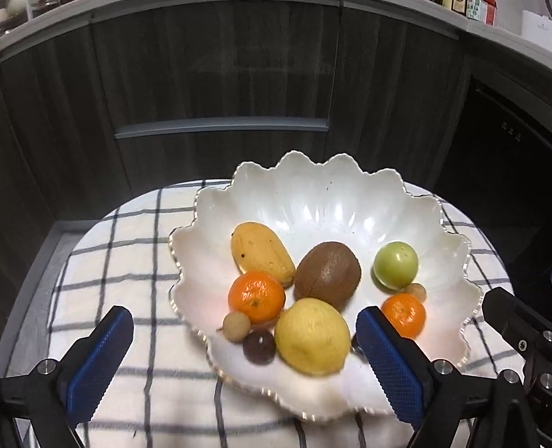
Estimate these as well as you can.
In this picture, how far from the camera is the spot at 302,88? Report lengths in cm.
64.2 centimeters
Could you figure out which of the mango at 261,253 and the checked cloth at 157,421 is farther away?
The mango
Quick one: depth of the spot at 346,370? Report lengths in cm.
21.1 centimeters
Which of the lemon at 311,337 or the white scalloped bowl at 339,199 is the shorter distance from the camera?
The lemon
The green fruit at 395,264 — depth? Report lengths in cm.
25.1 centimeters
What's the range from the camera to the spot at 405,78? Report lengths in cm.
62.3 centimeters
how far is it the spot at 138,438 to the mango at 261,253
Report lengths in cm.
20.1 centimeters
